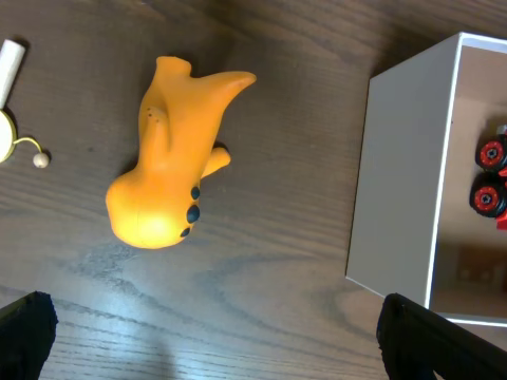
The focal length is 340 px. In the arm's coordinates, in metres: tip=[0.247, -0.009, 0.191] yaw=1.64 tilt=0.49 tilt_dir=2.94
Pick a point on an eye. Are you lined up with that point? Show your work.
Eye: at (193, 211)
Going straight down, the gripper lands at: (180, 239)
Offset right in the image ~ 0.009 m
Offset up in the image ~ 0.019 m
Image right, in the arm's axes = (cos(yaw), sin(yaw)) = (cos(1.64), sin(1.64)) = (-0.069, 0.998)
Image up, in the arm's axes = (-sin(yaw), cos(yaw)) = (-0.998, -0.069)
Move = offset right * image right + offset up * image up = 0.009 * (-0.069, 0.998) + 0.019 * (-0.998, -0.069) = (-0.020, 0.008) m
Target = tip + move = (0.247, -0.009) + (-0.020, 0.008) = (0.227, -0.001) m
Length of the move = sqrt((-0.020)**2 + 0.008**2) = 0.022 m
Lined up (within 0.02 m)? 0.022 >= 0.02, so no
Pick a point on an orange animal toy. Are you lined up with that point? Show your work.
Orange animal toy: at (153, 193)
Going straight down, the gripper lands at: (180, 239)
Offset right in the image ~ -0.019 m
Offset up in the image ~ 0.032 m
Image right, in the arm's axes = (cos(yaw), sin(yaw)) = (cos(1.64), sin(1.64)) = (-0.069, 0.998)
Image up, in the arm's axes = (-sin(yaw), cos(yaw)) = (-0.998, -0.069)
Move = offset right * image right + offset up * image up = -0.019 * (-0.069, 0.998) + 0.032 * (-0.998, -0.069) = (-0.031, -0.021) m
Target = tip + move = (0.247, -0.009) + (-0.031, -0.021) = (0.216, -0.030) m
Length of the move = sqrt((-0.031)**2 + (-0.021)**2) = 0.037 m
Lined up (within 0.02 m)? 0.037 >= 0.02, so no
